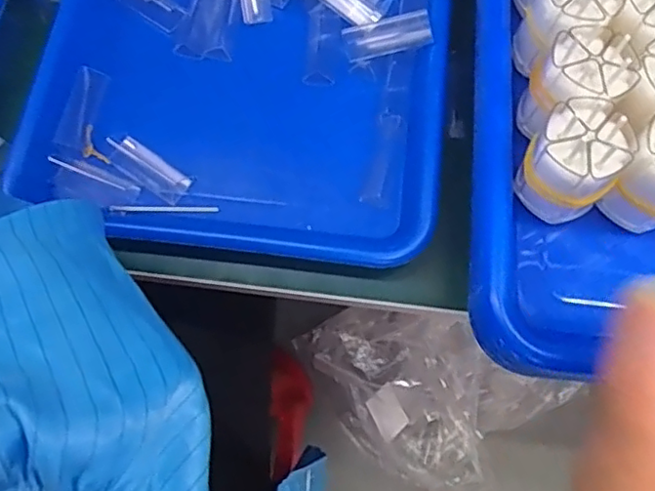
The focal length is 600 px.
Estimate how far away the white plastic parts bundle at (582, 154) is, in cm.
27.7
